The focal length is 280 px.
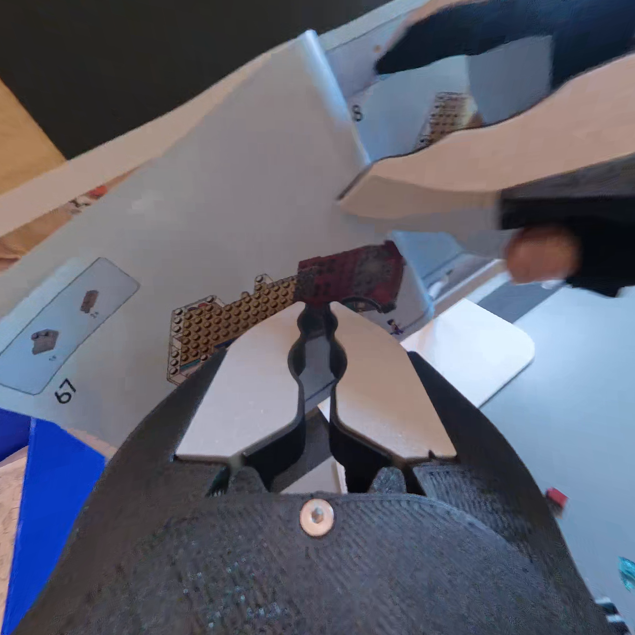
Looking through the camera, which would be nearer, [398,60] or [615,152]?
[615,152]

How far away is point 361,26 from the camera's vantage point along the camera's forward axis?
0.120 metres

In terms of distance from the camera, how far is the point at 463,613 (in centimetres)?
3.9

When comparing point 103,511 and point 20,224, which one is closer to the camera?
point 103,511

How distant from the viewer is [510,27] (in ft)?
0.314

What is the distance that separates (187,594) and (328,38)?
17.3 centimetres

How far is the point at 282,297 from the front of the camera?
13.1 cm

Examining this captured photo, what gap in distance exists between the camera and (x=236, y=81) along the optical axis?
0.326 ft

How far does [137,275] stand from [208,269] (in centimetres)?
2.6

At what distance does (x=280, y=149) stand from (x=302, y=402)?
0.313 feet

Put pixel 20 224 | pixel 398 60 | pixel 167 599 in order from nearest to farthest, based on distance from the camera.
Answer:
pixel 167 599, pixel 20 224, pixel 398 60

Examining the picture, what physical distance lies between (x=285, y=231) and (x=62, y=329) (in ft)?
0.303

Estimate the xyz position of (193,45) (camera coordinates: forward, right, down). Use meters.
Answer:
(0.099, -0.043, -0.092)

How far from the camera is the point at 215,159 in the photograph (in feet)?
0.344

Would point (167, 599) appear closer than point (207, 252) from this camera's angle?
Yes

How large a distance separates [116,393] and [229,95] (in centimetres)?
12.3

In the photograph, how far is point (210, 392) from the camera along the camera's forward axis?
0.078 meters

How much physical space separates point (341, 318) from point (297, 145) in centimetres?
7.0

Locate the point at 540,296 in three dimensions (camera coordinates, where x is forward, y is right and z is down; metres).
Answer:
(0.331, 0.261, -0.024)

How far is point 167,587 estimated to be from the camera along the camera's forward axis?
4.1cm

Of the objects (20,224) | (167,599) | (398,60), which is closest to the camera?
(167,599)

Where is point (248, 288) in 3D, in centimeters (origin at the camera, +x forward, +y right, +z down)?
(12.4, -3.1, -1.2)

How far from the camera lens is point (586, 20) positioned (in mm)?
87
